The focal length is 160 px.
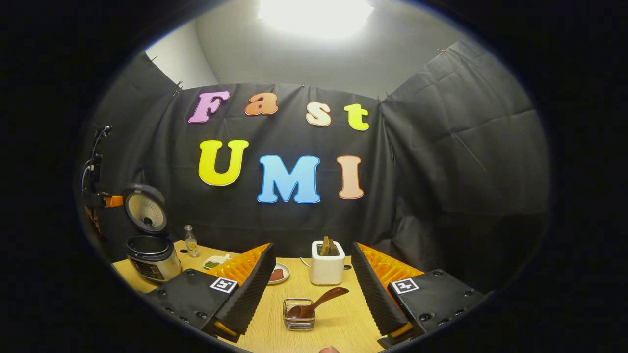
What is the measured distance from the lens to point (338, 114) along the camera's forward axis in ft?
3.501

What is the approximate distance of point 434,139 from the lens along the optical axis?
2.020ft

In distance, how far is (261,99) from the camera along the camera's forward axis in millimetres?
968

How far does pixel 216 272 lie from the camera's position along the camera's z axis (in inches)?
2.79

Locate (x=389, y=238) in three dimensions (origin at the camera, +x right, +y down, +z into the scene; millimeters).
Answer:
(471, 423, 846)

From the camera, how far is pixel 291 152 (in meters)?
0.936

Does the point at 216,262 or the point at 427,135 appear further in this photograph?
the point at 427,135

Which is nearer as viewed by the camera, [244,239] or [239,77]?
[244,239]

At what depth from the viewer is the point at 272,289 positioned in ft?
1.398

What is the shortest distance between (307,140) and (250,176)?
43.7 cm

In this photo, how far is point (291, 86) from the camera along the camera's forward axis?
1056mm

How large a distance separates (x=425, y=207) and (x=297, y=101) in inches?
45.90

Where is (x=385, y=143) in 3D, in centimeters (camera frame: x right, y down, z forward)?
(51.5, -30.5, 103.4)

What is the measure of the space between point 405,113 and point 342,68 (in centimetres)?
161.1

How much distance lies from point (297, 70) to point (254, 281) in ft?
8.980

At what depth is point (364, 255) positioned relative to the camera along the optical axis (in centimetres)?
11.2

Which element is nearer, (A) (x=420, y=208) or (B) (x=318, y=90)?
(A) (x=420, y=208)

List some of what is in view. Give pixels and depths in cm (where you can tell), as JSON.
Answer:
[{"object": "rice cooker", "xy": [149, 252]}, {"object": "wire chopstick holder", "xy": [299, 315]}, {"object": "wooden spoon", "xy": [317, 303]}, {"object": "white toaster", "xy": [327, 264], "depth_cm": 46.7}, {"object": "table", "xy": [343, 321]}]
